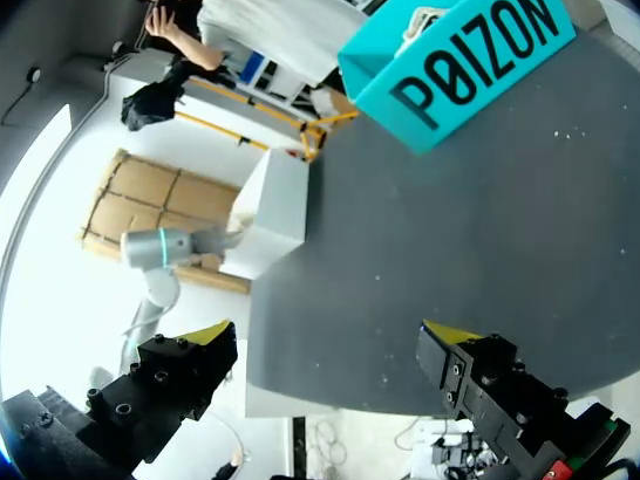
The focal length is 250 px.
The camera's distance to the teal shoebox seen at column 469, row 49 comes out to 203 millimetres.
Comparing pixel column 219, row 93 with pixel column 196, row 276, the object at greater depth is pixel column 219, row 93.
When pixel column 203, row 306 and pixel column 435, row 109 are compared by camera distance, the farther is pixel column 203, row 306.
